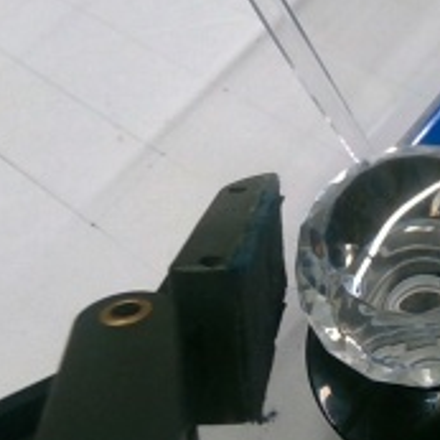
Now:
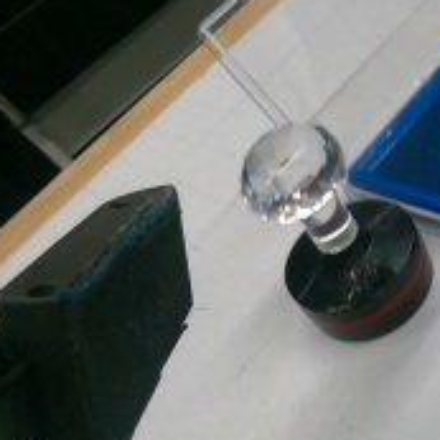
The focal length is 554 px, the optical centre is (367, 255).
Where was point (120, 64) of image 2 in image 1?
out of view
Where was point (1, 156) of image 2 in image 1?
out of view
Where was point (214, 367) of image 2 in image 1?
out of view
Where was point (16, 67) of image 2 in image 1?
out of view
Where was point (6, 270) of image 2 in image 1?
out of view
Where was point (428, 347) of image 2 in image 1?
out of view
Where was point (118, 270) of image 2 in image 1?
on the gripper
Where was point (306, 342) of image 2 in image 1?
out of view
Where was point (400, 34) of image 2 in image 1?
out of view
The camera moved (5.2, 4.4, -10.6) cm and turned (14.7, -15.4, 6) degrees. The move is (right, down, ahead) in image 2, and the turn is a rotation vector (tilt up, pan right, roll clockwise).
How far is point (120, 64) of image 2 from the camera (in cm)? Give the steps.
In image 1: out of view, so can't triangulate
Depth by eye ≈ 158.5 cm
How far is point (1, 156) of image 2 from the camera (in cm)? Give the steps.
In image 1: out of view, so can't triangulate
Depth by eye ≈ 146.1 cm
